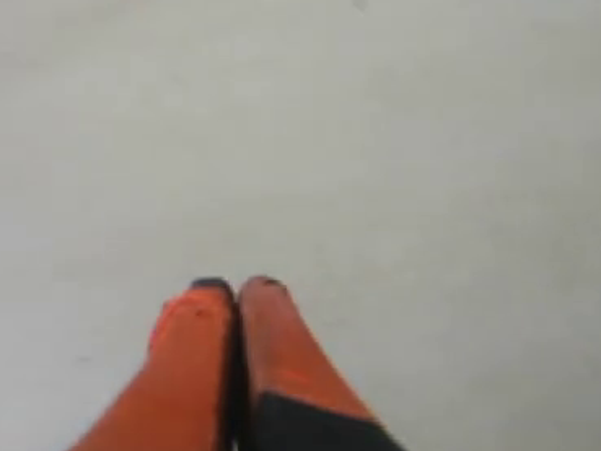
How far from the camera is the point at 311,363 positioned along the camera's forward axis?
0.311 feet

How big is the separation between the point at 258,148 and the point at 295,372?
0.245 meters

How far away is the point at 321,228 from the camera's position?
0.318 metres

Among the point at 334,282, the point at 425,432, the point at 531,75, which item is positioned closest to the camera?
the point at 425,432

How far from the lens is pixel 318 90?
34.1 cm

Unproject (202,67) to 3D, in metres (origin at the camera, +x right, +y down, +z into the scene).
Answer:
(-0.043, -0.070, 0.349)

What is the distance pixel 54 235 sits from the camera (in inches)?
12.72

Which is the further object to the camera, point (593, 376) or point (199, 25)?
point (199, 25)

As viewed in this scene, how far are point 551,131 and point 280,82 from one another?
11.1cm

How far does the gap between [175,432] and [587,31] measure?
1.028ft

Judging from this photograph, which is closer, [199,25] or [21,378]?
[21,378]

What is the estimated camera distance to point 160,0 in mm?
365

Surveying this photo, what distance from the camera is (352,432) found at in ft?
0.270

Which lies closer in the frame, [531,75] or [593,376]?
[593,376]

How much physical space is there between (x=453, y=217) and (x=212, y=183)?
0.315 ft

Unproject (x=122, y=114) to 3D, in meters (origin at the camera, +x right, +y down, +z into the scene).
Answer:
(-0.077, -0.048, 0.342)

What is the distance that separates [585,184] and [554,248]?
0.029m

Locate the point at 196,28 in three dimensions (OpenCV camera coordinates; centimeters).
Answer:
(-4.7, -9.0, 35.8)

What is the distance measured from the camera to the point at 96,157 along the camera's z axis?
13.21 inches

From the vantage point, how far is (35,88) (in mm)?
351

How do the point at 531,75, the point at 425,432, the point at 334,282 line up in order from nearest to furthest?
1. the point at 425,432
2. the point at 334,282
3. the point at 531,75

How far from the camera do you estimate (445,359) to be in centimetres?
29.7

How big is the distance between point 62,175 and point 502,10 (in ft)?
0.666
